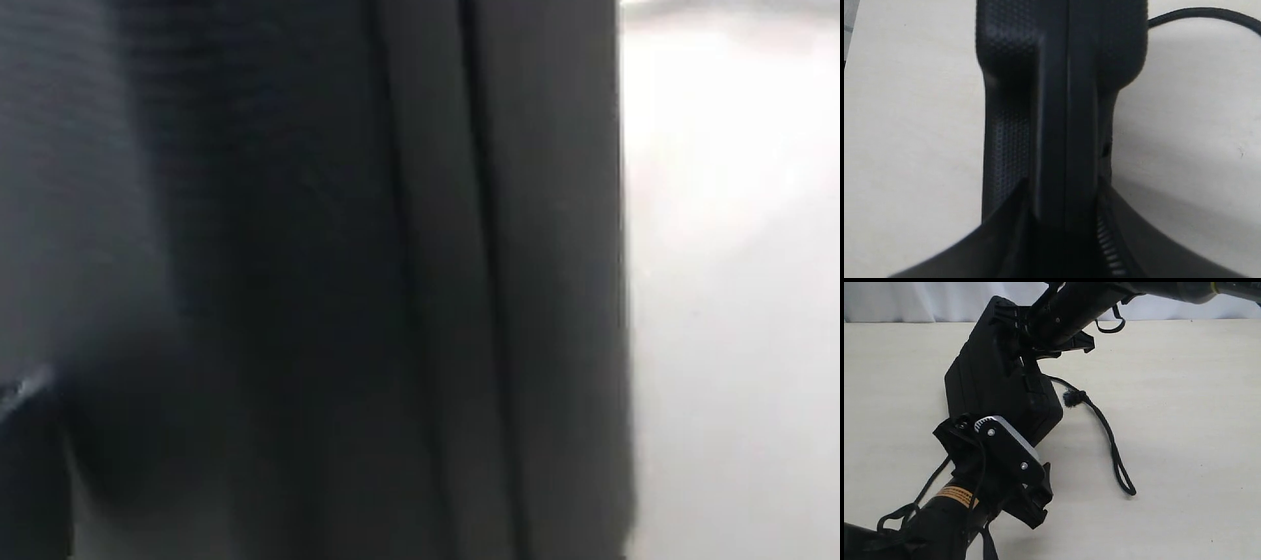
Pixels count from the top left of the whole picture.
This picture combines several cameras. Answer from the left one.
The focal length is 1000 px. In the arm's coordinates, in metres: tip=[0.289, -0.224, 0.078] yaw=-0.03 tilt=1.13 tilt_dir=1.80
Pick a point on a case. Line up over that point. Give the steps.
Case: at (212, 182)
Going straight down, the gripper lands at: (465, 484)
Offset right in the picture ≈ 0.005 m (as if seen from straight overhead; perspective puts the point's pixel left of the landing spot)
Offset up in the picture ≈ 0.005 m
Picture right, in the arm's axes = (cos(yaw), sin(yaw)) = (cos(-0.03), sin(-0.03)) = (1.000, -0.030)
Picture up, in the arm's axes = (-sin(yaw), cos(yaw)) = (0.030, 1.000)
Move = offset right × picture right + offset up × picture up = 0.005 × (1.000, -0.030) + 0.005 × (0.030, 1.000) = (0.005, 0.005) m
Target = tip + move = (0.289, -0.224) + (0.005, 0.005) = (0.294, -0.219) m
Distance to move = √(0.005² + 0.005²) = 0.007 m
Already lined up (within 0.02 m)? 0.007 < 0.02, so yes
